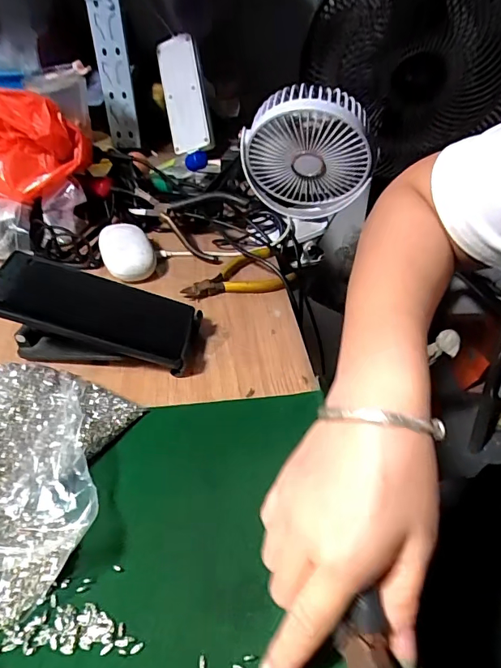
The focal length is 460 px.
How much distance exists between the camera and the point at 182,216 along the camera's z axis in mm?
558

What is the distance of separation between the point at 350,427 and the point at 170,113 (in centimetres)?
86.1

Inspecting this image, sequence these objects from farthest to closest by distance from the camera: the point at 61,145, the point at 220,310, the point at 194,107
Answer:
1. the point at 194,107
2. the point at 61,145
3. the point at 220,310

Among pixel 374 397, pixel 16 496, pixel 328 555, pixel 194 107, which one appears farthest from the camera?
pixel 194 107

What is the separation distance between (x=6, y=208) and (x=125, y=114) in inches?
13.52

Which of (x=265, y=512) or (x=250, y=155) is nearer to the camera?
(x=265, y=512)

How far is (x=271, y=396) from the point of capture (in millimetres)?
370

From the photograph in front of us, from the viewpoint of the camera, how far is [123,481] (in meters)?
0.31

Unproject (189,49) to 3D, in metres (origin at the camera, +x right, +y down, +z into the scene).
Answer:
(-0.101, -0.469, 0.753)

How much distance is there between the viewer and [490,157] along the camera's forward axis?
0.28 m

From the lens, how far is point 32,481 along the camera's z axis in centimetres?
29.6

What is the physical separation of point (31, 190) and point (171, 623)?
490mm

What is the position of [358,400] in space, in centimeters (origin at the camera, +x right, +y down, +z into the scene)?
(5.3, 3.2, 22.2)

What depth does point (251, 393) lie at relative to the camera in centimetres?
37.4

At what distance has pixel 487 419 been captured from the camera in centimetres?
119.7

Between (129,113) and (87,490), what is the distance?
0.67 metres

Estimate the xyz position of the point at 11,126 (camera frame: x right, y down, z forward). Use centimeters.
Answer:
(-26.5, -23.1, 50.7)

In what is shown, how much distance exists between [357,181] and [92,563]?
0.49 m

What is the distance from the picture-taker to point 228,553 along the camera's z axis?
27.4cm

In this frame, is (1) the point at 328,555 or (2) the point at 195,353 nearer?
(1) the point at 328,555

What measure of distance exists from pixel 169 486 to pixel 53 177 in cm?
40.6

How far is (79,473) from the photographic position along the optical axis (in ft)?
0.99

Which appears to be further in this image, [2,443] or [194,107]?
[194,107]
